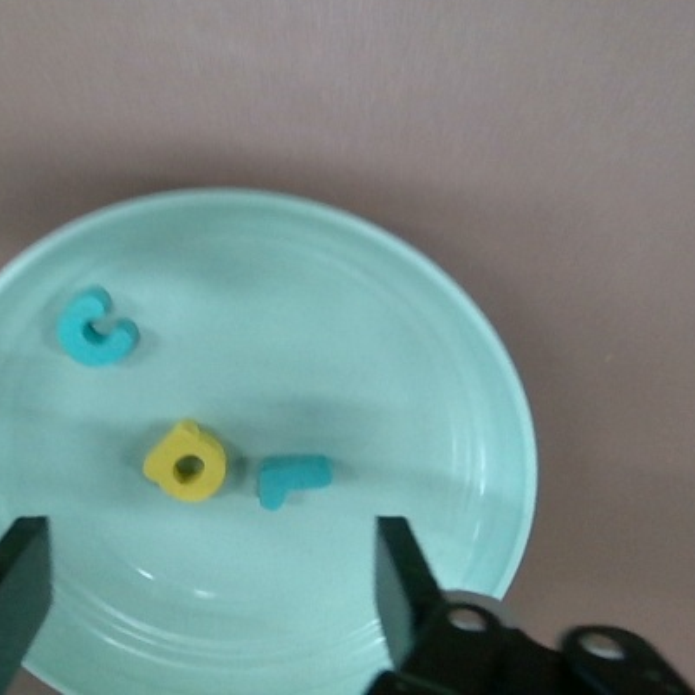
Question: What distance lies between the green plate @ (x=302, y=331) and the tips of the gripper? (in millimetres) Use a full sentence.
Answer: The straight-line distance between the gripper tips and the green plate is 81mm.

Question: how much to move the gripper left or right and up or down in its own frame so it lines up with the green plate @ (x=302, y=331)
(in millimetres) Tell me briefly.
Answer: It's 26mm right and 42mm up.

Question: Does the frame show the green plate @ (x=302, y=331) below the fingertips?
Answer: No.

